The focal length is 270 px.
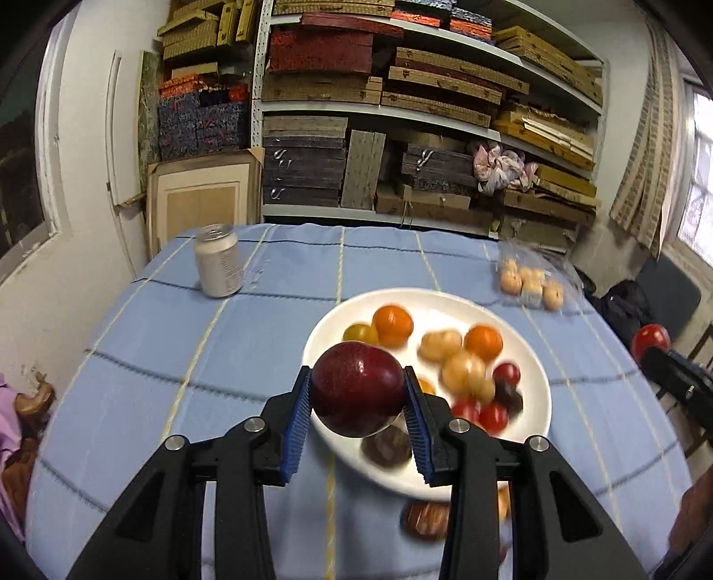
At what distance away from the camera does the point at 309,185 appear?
1.212 meters

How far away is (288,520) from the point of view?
15.4 centimetres

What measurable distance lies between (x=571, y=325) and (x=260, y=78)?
1.407 metres

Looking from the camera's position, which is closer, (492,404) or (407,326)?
(492,404)

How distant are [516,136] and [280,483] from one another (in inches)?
57.88

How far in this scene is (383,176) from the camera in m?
1.357

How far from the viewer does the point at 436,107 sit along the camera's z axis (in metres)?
0.966

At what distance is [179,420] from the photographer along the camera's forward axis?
0.203 metres

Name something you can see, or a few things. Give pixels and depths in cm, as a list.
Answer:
- blue-clothed bench (133, 365): 23.1 cm
- white plate (541, 401): 22.2 cm
- dark red plum (357, 389): 9.3 cm
- can (219, 261): 32.0 cm

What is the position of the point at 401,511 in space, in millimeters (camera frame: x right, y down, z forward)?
(34, 163, 168)

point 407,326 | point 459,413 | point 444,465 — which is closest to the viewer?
point 444,465

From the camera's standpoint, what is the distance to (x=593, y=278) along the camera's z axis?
1232 millimetres

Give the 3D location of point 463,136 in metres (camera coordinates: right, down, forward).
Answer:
(0.546, -0.863, 1.147)

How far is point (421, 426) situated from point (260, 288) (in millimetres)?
346

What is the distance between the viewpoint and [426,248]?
53.3 cm

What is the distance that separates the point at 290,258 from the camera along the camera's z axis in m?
0.452

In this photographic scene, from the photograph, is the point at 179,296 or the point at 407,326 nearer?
the point at 407,326

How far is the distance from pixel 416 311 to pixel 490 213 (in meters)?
1.209
